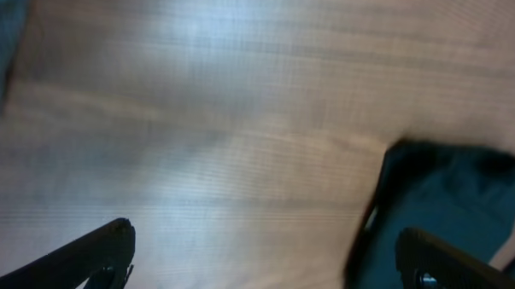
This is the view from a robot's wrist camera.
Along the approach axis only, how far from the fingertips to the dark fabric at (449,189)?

17.2 centimeters.

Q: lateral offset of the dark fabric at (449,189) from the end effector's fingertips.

19.7 centimeters to the right.

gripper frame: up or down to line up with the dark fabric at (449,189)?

Down.

